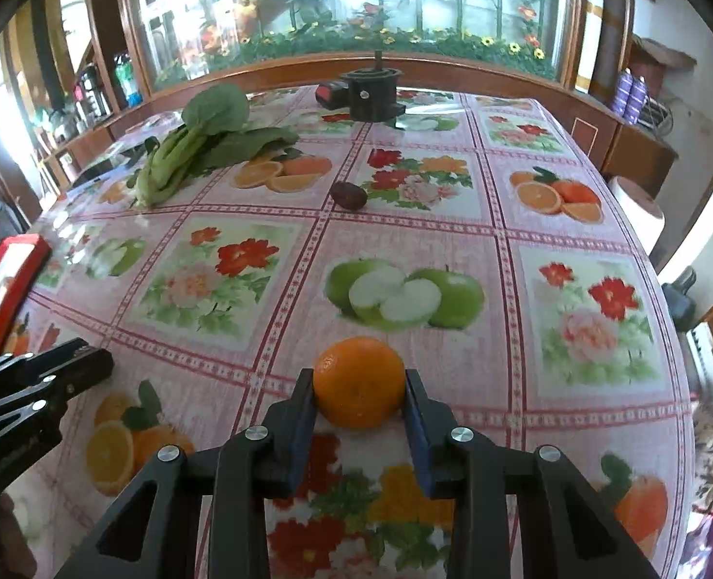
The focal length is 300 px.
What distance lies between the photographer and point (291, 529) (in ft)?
0.294

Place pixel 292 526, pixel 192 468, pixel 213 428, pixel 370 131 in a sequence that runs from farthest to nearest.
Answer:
pixel 370 131 → pixel 213 428 → pixel 292 526 → pixel 192 468

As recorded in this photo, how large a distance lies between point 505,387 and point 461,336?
0.034 m

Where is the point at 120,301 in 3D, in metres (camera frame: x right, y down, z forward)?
(-0.168, 0.007, 0.164)

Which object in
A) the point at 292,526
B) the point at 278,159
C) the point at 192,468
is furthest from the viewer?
the point at 278,159

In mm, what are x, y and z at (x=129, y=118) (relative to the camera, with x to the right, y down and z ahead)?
(-1065, -821, 922)

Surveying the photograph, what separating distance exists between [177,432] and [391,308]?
12.7 centimetres

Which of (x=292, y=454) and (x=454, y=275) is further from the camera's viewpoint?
(x=454, y=275)

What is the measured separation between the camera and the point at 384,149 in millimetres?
261

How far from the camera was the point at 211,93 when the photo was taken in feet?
0.880

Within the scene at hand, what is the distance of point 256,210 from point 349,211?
2.77 inches

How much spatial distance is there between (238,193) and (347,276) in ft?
0.432

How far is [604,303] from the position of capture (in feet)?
0.448

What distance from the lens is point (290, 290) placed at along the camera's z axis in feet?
0.535

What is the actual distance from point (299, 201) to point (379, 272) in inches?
3.58

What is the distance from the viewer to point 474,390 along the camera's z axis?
123mm

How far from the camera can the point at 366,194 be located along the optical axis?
0.644 feet

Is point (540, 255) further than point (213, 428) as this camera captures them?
Yes

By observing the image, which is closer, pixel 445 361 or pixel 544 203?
pixel 445 361

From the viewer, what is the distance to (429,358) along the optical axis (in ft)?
0.440

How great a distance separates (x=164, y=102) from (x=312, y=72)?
2.335ft

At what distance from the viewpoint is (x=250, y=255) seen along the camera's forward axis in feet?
0.595

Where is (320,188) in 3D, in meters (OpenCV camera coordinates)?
(-0.028, -0.080, 0.223)
